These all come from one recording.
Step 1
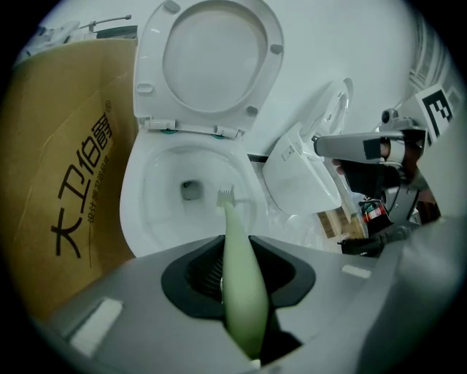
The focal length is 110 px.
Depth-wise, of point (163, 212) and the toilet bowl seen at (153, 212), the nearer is the toilet bowl seen at (153, 212).
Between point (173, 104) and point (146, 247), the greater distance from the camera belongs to point (173, 104).
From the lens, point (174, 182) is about 0.375 m away.
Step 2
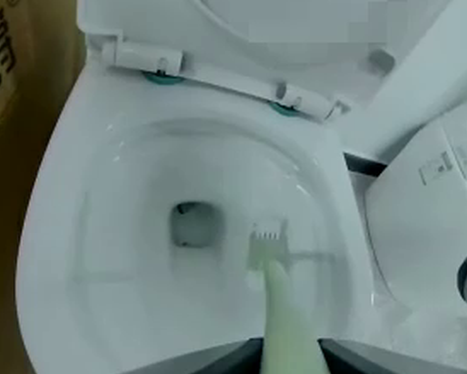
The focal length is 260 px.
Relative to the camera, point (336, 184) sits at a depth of 0.320 m.
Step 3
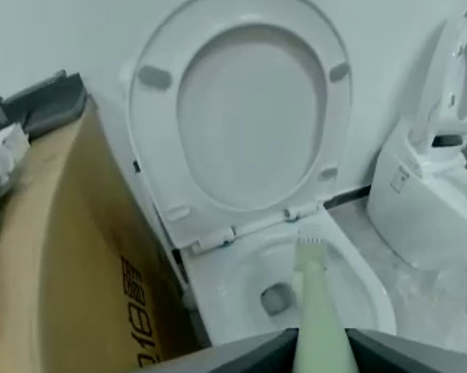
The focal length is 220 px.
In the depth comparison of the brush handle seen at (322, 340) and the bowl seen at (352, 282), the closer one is the brush handle.
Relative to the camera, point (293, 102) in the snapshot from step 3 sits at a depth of 0.342 m.
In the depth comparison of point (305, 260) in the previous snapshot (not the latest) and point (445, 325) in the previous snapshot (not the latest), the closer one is point (305, 260) in the previous snapshot (not the latest).
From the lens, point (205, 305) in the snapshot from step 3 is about 0.373 m away.
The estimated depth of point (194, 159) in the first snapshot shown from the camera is 0.383 m.
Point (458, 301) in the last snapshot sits 0.509 m from the camera.
